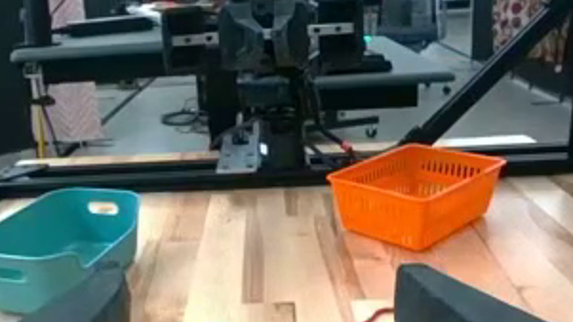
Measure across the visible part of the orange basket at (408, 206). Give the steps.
Actual size ≈ 15.9 cm
Edge pixels: (331, 183), (486, 209)
Size in pixels = √((486 - 331)² + (209 - 183)²) = 157 px
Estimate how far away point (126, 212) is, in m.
0.602
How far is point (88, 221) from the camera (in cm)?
62.5
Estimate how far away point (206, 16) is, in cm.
59.7
